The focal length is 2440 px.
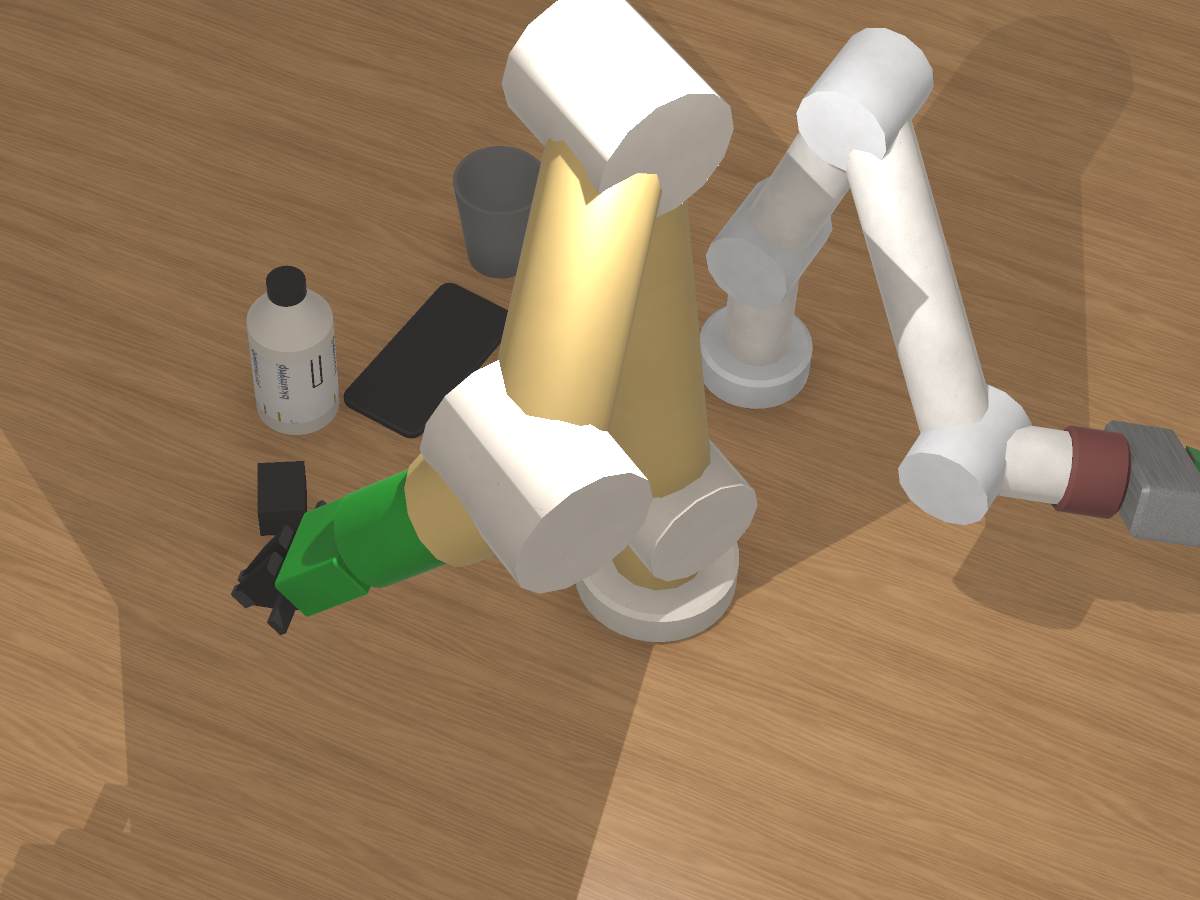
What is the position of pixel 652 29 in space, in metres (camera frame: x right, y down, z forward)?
(0.030, -0.244, 1.415)

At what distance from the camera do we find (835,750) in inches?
70.01

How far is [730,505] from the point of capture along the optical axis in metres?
1.742

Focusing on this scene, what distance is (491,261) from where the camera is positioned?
79.75 inches

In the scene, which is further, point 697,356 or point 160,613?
point 160,613

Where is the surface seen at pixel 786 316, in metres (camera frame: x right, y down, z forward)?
(0.146, -0.105, 1.917)

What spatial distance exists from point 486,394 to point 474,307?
2.079 feet

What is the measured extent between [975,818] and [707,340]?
1.486ft

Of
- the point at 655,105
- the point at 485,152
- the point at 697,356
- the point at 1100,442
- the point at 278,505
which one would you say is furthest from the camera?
the point at 485,152

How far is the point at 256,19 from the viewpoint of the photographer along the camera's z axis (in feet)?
7.311

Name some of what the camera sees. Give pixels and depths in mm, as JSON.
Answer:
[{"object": "bottle", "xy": [293, 355], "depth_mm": 1860}, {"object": "block", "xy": [281, 496], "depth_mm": 1862}]

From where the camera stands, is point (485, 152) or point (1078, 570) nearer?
point (1078, 570)

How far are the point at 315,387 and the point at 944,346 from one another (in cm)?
50.1

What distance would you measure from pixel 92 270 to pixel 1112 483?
86.3cm

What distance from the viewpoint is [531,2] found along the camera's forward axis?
7.399ft

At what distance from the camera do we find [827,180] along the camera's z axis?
5.764ft

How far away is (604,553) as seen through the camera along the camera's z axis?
1417 mm

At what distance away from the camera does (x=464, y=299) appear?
6.627 ft
